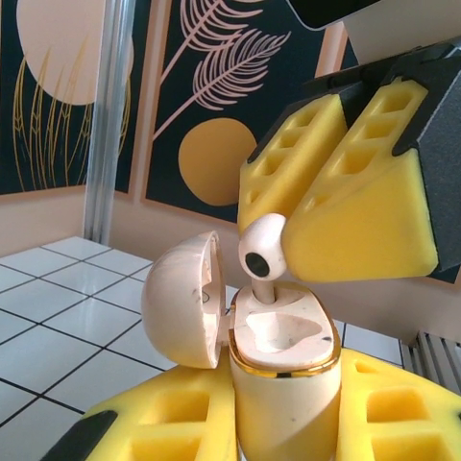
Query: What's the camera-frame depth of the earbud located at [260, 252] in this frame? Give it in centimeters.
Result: Estimated at 9.5 centimeters.
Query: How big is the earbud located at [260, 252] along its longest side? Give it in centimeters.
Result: Maybe 1.7 centimeters.
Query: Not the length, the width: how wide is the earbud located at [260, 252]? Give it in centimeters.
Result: 1.1 centimeters or so.
